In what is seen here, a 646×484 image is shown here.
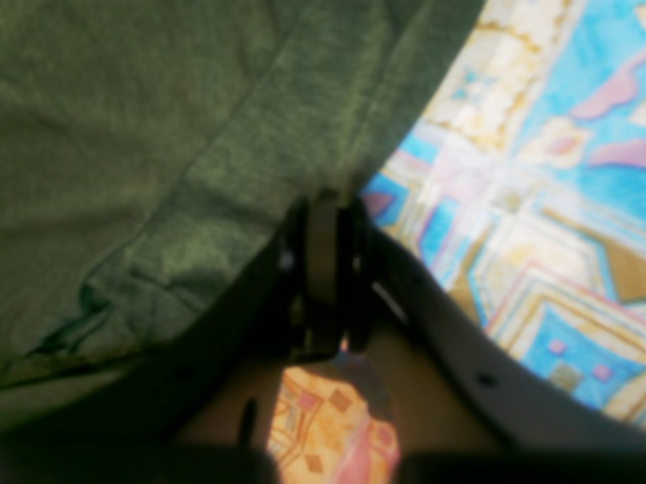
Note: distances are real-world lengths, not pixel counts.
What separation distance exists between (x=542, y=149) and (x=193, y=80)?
0.11 m

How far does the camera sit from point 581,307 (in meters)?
0.10

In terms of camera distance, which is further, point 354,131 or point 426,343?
point 354,131

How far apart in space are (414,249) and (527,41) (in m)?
0.07

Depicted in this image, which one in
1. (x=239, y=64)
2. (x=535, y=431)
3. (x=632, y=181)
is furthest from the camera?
(x=239, y=64)

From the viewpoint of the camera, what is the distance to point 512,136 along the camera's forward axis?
102 millimetres

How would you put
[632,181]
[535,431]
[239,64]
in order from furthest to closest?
[239,64]
[632,181]
[535,431]

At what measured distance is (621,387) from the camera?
3.97 inches

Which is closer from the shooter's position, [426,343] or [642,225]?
[426,343]

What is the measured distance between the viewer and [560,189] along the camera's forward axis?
9.9 centimetres

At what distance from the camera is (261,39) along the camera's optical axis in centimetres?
11.8

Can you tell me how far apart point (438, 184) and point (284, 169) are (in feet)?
0.16

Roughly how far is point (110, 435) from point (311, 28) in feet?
0.36

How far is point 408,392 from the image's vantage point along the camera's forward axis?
0.08 m

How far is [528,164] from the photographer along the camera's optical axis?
10.1 cm

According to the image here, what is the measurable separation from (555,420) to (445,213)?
71 mm

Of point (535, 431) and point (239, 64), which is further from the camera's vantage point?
point (239, 64)

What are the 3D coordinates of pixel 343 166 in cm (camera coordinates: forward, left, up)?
(11.1, -0.6, 2.3)

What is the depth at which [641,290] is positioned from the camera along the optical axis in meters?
0.10

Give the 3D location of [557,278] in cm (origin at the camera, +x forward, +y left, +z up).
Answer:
(10.3, -6.7, -1.0)

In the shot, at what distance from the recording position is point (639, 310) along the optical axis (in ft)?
0.32

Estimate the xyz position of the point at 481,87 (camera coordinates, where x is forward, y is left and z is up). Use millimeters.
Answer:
(103, -45, 44)

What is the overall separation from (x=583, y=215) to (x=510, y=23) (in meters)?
0.06
